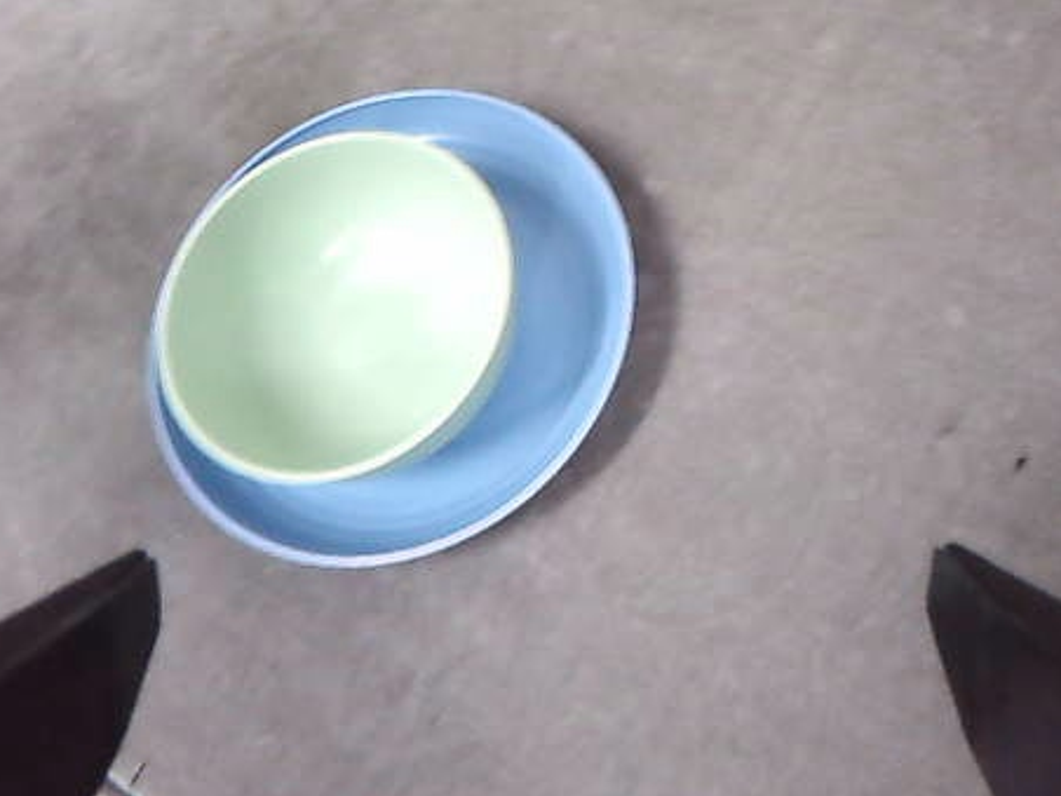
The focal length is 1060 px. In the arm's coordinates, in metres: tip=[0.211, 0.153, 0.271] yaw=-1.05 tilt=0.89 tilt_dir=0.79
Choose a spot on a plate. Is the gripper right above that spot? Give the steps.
Plate: pixel (428, 506)
Going straight down, the gripper lands at: (786, 767)
Gap right in the image ≈ -0.121 m
Gap up in the image ≈ 0.090 m
Image right, in the arm's axes = (cos(yaw), sin(yaw)) = (cos(-1.05), sin(-1.05)) = (0.498, -0.867)
Image up, in the arm's axes = (-sin(yaw), cos(yaw)) = (0.867, 0.498)
Move = gap right × image right + gap up × image up = -0.121 × (0.498, -0.867) + 0.090 × (0.867, 0.498) = (0.018, 0.150) m
New position = tip + move = (0.211, 0.153) + (0.018, 0.150) = (0.229, 0.303) m
Length of the move = √(0.018² + 0.150²) = 0.151 m
Lined up (within 0.02 m)? 0.151 ≥ 0.02, so no
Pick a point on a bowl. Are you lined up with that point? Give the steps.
Bowl: pixel (329, 332)
Going straight down, the gripper lands at: (786, 767)
Gap right in the image ≈ -0.164 m
Gap up in the image ≈ 0.162 m
Image right, in the arm's axes = (cos(yaw), sin(yaw)) = (cos(-1.05), sin(-1.05)) = (0.498, -0.867)
Image up, in the arm's axes = (-sin(yaw), cos(yaw)) = (0.867, 0.498)
Move = gap right × image right + gap up × image up = -0.164 × (0.498, -0.867) + 0.162 × (0.867, 0.498) = (0.059, 0.223) m
New position = tip + move = (0.211, 0.153) + (0.059, 0.223) = (0.270, 0.376) m
Length of the move = √(0.059² + 0.223²) = 0.231 m
Lined up (within 0.02 m)? 0.231 ≥ 0.02, so no
